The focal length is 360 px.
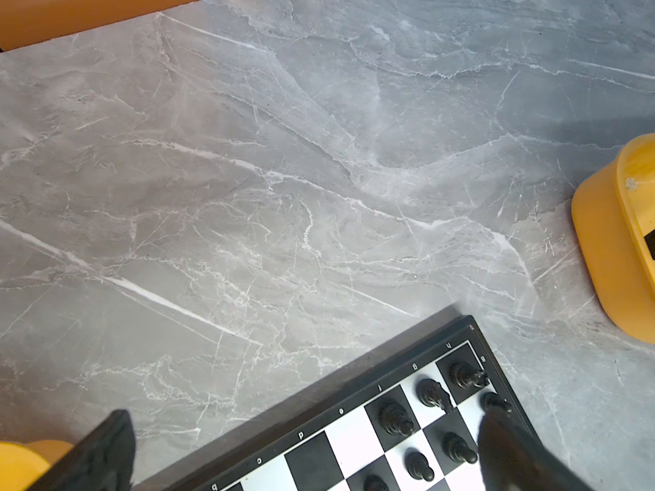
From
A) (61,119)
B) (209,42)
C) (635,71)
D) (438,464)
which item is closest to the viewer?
(438,464)

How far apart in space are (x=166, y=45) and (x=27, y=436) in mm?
323

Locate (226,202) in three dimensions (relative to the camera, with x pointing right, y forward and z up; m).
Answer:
(-0.089, 0.304, 0.036)

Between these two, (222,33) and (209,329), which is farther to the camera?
(222,33)

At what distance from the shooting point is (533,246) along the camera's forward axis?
0.339 m

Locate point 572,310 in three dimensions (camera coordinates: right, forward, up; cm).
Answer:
(21.3, 32.9, -5.2)

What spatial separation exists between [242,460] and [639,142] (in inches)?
15.25

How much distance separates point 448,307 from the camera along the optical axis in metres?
0.312

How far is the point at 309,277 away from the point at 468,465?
0.170 metres

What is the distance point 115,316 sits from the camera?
0.883ft

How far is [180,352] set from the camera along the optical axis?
27.0 cm

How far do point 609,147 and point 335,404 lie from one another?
0.369 metres

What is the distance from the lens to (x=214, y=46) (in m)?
0.341

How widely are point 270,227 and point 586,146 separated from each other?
333mm

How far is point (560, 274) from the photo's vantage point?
33.6cm

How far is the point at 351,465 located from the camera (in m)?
0.255

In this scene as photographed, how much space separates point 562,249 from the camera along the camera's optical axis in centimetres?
34.2

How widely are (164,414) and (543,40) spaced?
511 mm

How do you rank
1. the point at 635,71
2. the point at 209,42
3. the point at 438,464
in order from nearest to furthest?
the point at 438,464 < the point at 209,42 < the point at 635,71

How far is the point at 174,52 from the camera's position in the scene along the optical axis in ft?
1.089

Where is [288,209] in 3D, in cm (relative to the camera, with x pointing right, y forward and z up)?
(-3.5, 31.1, 3.1)

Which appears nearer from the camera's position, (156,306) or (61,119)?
(156,306)

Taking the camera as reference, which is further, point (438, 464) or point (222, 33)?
point (222, 33)
